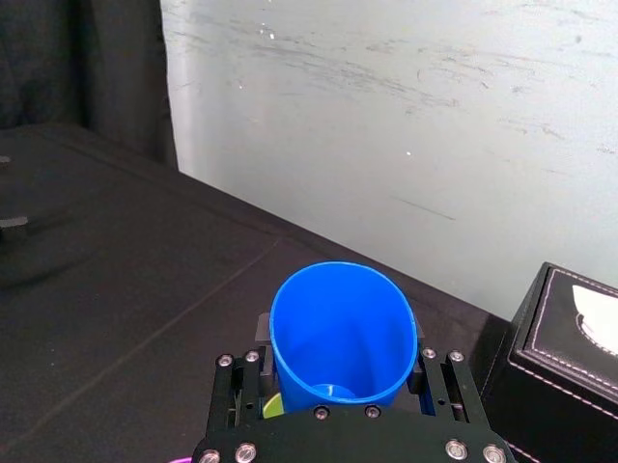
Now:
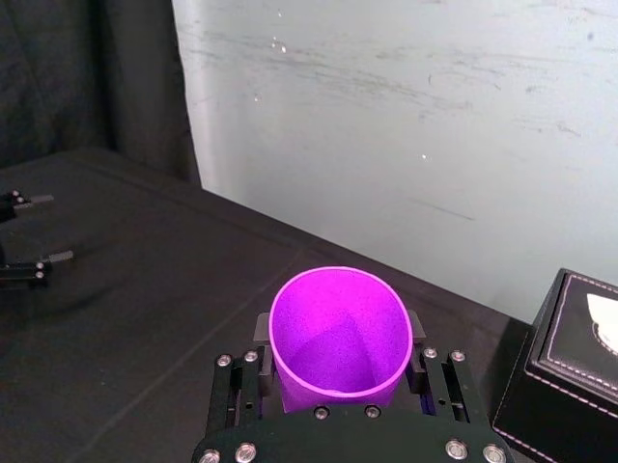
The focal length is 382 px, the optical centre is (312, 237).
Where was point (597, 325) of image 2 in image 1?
[582, 316]
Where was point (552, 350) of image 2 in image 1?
[537, 341]
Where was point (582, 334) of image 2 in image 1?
[567, 325]
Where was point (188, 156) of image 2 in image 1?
[166, 141]
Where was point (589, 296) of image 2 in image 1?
[575, 288]
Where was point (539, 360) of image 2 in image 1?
[523, 350]
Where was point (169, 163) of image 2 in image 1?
[145, 146]
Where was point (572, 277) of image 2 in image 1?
[555, 271]
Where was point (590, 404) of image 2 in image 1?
[574, 396]
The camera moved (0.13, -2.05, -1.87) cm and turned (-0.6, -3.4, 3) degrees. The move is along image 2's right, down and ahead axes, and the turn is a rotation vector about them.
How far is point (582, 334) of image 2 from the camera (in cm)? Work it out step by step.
Same point in image 1: (567, 325)
Lens distortion: small
Corrected for the turn = (567, 325) rotated by (0.6, 3.4, -3) degrees = (605, 310)
Parallax in y = 310 - 334 = -24 px
Pixels from centre = 310 - 237 = 73 px
Depth = (focal length * move down - pixels from centre * move ahead) / parallax = (382 * (-2.05) - 73 * (-1.87)) / (-24) = (-783.1 - (-136.51)) / (-24) = -646.59 / (-24) = 26.9 cm
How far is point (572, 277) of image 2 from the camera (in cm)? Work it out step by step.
Same point in image 1: (555, 271)
Lens distortion: small
Corrected for the turn = (555, 271) rotated by (0.6, 3.4, -3) degrees = (589, 254)
Parallax in y = 254 - 277 = -23 px
Pixels from centre = 254 - 237 = 17 px
Depth = (focal length * move down - pixels from centre * move ahead) / parallax = (382 * (-2.05) - 17 * (-1.87)) / (-23) = (-783.1 - (-31.79)) / (-23) = -751.31 / (-23) = 32.7 cm
